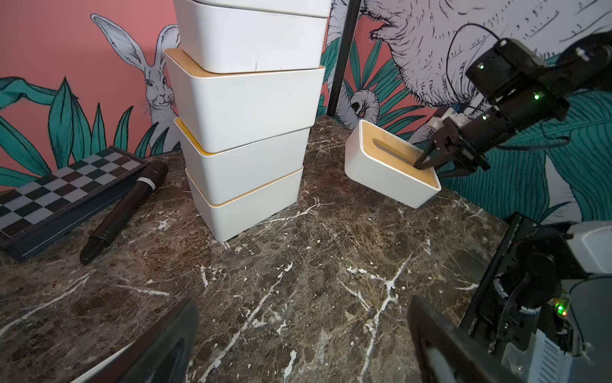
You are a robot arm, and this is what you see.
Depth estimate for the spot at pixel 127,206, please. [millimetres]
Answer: 414
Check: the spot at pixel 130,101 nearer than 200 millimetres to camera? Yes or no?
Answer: no
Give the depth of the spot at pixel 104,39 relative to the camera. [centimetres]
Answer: 44.8
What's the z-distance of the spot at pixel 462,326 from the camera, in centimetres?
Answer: 35.7
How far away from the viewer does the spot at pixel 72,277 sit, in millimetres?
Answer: 337
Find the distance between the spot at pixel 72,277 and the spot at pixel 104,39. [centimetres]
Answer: 44.0
